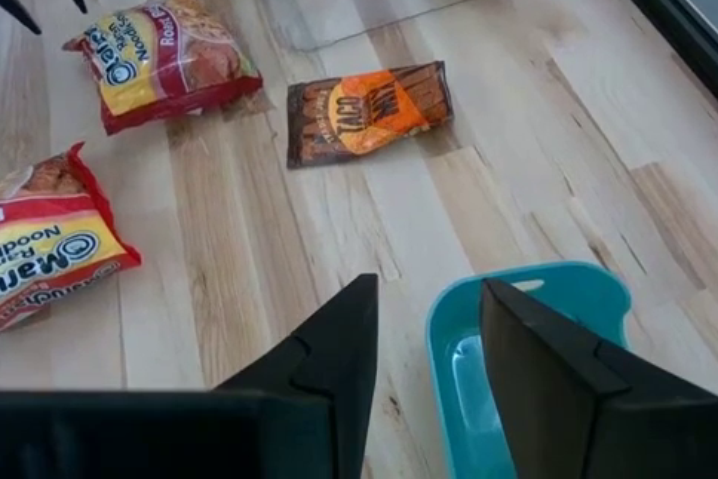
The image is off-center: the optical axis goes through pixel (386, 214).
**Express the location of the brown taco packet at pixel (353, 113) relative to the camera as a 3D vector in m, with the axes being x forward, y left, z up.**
(0.361, 0.024, 0.074)

